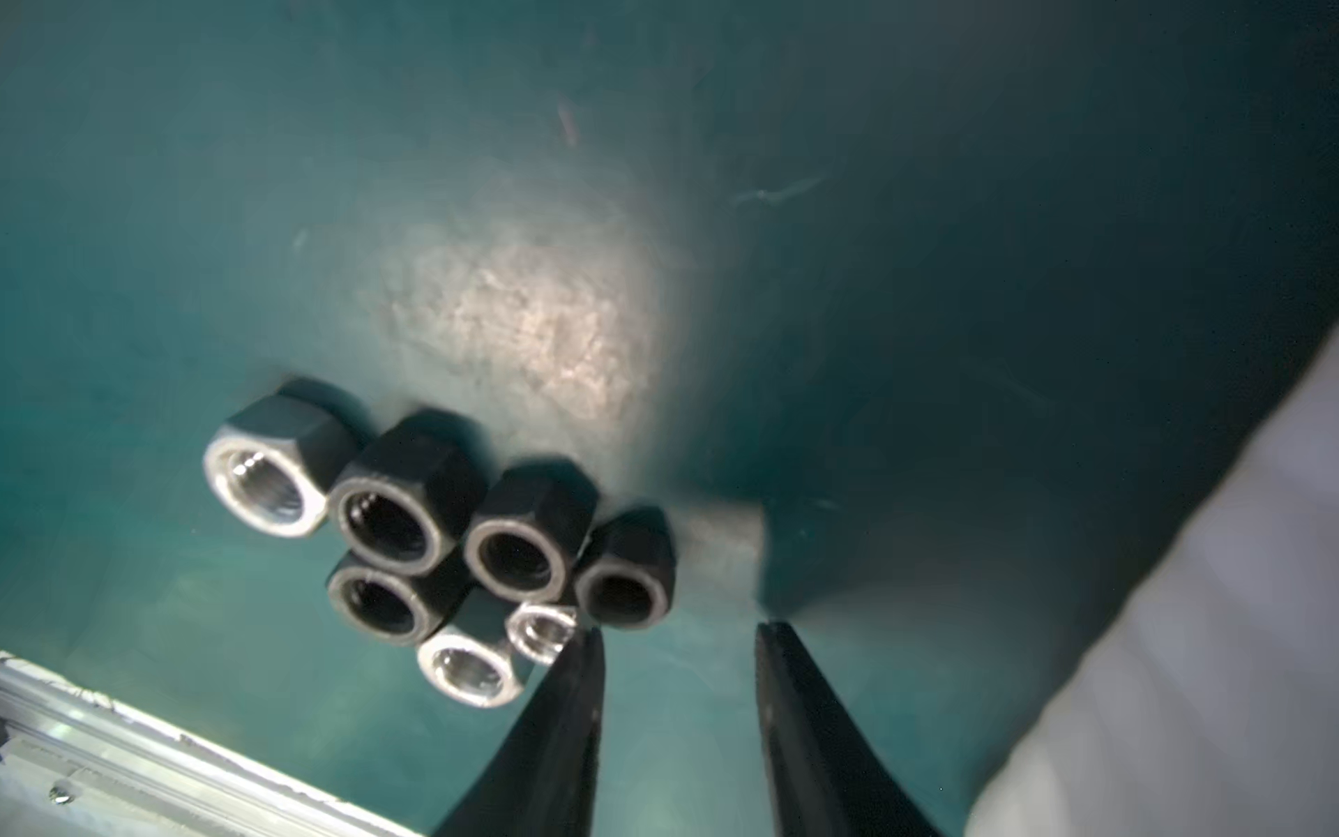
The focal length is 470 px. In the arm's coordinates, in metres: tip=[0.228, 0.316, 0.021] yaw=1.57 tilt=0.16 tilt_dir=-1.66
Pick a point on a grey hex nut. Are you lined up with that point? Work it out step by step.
Grey hex nut: at (532, 518)
Where the gripper would land: (677, 623)
Offset right in the picture ≈ -0.025 m
Offset up in the picture ≈ 0.034 m
Picture right, in the arm's axes = (cos(yaw), sin(yaw)) = (cos(1.57), sin(1.57)) = (0.001, 1.000)
Picture up, in the arm's axes = (-sin(yaw), cos(yaw)) = (-1.000, 0.001)
Move = offset right * picture right + offset up * picture up = -0.025 * (0.001, 1.000) + 0.034 * (-1.000, 0.001) = (-0.034, -0.025) m
Goal = tip + move = (0.228, 0.316) + (-0.034, -0.025) = (0.194, 0.291) m
Length of the move = sqrt((-0.034)^2 + (-0.025)^2) = 0.042 m
Lined up (within 0.02 m)? 0.042 >= 0.02, so no
